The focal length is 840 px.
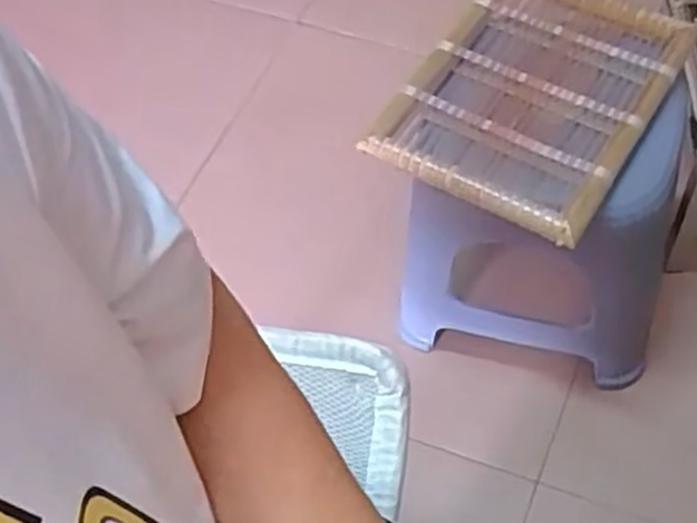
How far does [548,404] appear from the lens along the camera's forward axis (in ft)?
3.206

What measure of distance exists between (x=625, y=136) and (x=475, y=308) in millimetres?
266

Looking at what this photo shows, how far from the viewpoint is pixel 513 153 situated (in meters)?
0.801

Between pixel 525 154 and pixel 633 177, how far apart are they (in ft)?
0.345

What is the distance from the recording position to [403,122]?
83.6 centimetres

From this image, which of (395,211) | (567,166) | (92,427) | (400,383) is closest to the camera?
(92,427)

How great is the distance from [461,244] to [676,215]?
0.294m

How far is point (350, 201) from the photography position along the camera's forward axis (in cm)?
172.0

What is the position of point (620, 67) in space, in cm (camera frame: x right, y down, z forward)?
(27.8, -19.8, 84.8)

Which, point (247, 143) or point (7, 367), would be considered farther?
point (247, 143)

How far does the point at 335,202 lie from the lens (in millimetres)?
1739

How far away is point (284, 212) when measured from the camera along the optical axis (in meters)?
1.775

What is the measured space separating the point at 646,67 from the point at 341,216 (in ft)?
3.179

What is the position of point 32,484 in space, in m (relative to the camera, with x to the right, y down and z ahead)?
(-0.087, 0.062, 0.240)

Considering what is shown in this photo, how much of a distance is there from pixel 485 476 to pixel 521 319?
0.191m

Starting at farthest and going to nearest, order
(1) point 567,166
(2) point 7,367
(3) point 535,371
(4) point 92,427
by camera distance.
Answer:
(3) point 535,371 > (1) point 567,166 > (4) point 92,427 > (2) point 7,367

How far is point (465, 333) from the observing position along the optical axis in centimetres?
101.9

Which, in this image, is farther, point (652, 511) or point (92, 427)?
point (652, 511)

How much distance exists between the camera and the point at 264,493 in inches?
12.97

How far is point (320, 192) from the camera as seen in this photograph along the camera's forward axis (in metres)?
1.720

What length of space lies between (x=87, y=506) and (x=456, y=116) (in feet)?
2.087

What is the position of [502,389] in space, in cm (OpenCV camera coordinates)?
(18.9, 15.6, 100.2)

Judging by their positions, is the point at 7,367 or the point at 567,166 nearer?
the point at 7,367
